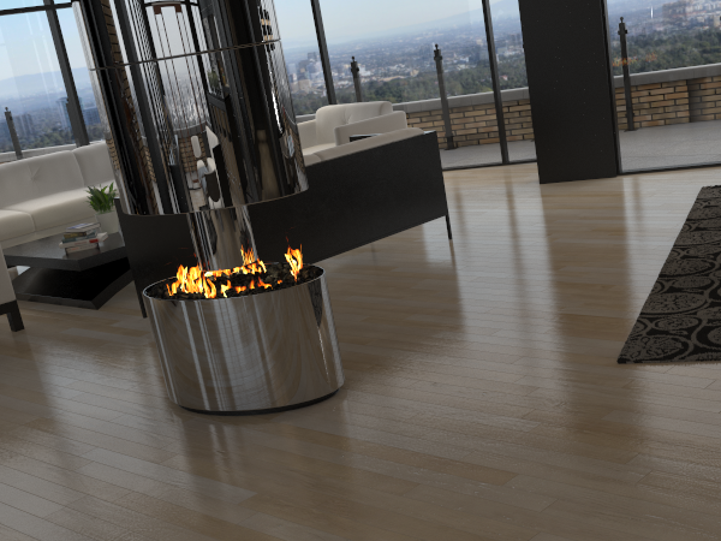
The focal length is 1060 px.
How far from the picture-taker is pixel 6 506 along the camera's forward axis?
4.02 m

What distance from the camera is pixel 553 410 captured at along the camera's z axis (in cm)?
400

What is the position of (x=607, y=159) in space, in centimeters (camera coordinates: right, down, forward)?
(203, -91, 872)

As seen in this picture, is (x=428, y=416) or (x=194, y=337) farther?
(x=194, y=337)

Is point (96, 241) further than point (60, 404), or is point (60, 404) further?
point (96, 241)

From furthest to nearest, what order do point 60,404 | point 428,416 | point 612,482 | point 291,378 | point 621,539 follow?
point 60,404 > point 291,378 > point 428,416 > point 612,482 > point 621,539

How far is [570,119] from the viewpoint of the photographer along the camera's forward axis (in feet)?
28.8

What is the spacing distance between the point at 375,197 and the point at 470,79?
12.6ft

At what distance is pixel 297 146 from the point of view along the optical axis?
4.41 meters

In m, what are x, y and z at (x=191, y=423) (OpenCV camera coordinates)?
(-0.73, 0.66, 4.58)

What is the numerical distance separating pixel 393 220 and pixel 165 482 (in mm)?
3366

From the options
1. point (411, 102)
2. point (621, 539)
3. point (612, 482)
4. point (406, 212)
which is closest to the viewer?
point (621, 539)

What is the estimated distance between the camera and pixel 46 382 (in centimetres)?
560

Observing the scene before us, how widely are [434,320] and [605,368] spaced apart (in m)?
1.32

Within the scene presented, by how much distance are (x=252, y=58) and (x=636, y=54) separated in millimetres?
5120

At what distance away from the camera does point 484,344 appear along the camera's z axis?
4962mm

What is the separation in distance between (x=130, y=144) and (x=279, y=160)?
0.61 meters

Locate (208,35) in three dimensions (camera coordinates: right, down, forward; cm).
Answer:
(-57, -88, 417)

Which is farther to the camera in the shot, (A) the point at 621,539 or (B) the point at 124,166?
(B) the point at 124,166

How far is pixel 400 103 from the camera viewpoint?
10705mm

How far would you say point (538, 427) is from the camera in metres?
3.87

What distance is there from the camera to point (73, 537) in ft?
11.9

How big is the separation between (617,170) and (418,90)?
8.38 feet
